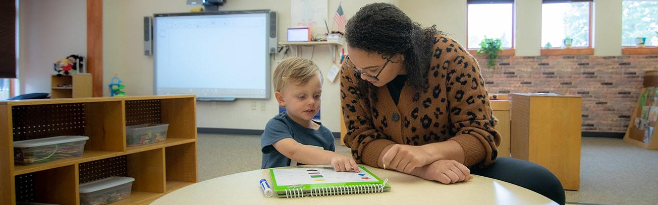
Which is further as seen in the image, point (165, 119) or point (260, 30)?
point (260, 30)

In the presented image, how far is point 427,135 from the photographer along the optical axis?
139 cm

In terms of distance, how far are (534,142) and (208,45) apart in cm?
545

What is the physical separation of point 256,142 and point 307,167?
509 centimetres

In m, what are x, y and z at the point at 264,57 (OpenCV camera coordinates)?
(-0.96, -0.69, 6.92)

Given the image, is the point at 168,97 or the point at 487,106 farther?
the point at 168,97

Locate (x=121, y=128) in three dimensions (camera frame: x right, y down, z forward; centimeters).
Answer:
(-124, 16, 279)

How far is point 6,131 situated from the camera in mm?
2191

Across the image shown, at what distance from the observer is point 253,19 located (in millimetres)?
7011

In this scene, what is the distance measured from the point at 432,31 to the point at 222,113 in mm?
6307

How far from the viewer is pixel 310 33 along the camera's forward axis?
6608 millimetres

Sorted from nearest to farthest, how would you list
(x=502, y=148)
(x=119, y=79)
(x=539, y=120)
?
(x=539, y=120), (x=502, y=148), (x=119, y=79)

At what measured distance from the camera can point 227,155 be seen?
511 cm

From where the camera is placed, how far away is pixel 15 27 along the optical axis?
24.1ft

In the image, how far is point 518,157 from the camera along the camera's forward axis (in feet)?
12.2

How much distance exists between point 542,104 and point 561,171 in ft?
1.77

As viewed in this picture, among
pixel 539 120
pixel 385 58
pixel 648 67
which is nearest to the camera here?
pixel 385 58

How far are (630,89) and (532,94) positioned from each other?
4526 millimetres

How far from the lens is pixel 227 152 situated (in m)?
5.34

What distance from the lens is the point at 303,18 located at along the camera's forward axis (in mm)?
6785

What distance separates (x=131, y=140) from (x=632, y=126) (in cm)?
693

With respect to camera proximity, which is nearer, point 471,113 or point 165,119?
point 471,113

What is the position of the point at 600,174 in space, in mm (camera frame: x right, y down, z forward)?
(2537, 667, 3835)
